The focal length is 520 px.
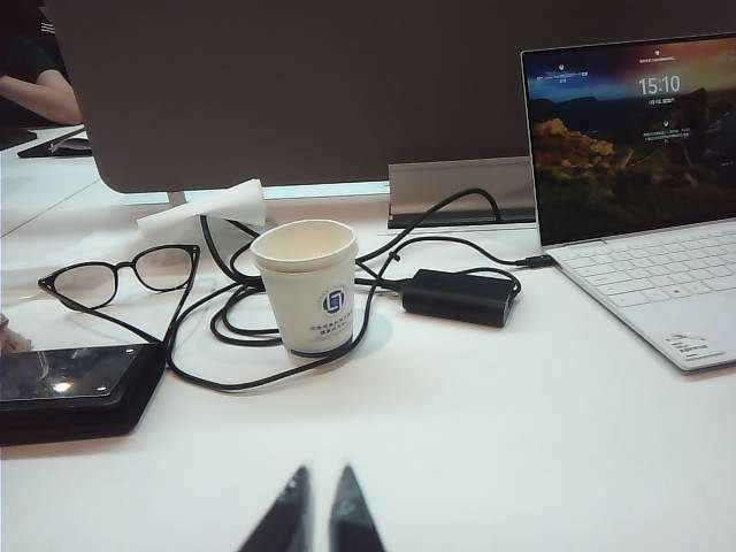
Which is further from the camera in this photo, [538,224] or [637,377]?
[538,224]

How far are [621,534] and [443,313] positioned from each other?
219mm

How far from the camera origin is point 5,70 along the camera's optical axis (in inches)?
56.49

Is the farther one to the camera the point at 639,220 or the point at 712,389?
the point at 639,220

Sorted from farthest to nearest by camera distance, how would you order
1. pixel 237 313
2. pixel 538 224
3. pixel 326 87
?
pixel 326 87 > pixel 538 224 > pixel 237 313

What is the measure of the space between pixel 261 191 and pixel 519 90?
355 millimetres

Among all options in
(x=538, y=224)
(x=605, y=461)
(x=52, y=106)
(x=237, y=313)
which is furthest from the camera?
(x=52, y=106)

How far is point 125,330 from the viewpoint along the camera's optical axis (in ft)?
1.524

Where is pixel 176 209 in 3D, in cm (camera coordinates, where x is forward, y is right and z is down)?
(57.2, -22.0, -7.4)

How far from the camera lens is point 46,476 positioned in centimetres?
31.7

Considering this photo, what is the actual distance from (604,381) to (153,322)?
0.377 metres

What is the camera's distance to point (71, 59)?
688 mm

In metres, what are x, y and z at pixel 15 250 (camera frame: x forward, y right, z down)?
(0.658, -0.455, -0.034)

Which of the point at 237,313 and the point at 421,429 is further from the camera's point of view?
the point at 237,313

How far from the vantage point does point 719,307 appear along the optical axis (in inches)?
16.47

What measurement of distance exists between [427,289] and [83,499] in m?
0.286

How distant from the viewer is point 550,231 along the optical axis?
540 mm

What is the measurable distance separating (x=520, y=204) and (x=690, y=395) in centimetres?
38.2

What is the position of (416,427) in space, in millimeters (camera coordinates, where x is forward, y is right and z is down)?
(333, 25, 96)

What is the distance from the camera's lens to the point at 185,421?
354 mm

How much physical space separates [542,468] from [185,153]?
0.639 m

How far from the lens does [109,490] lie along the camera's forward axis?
0.305 m

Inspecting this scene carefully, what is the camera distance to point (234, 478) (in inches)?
12.06
